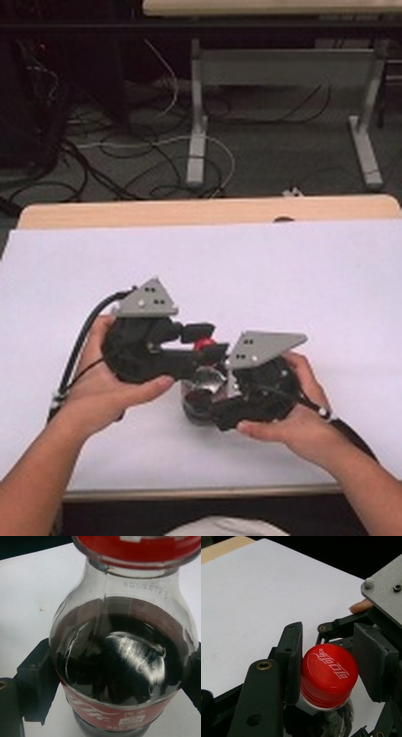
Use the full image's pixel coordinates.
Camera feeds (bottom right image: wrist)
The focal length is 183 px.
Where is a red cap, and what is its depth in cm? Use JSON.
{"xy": [328, 676], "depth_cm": 9.4}
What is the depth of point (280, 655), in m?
0.078
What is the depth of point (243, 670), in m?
0.281
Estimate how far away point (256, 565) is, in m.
0.455
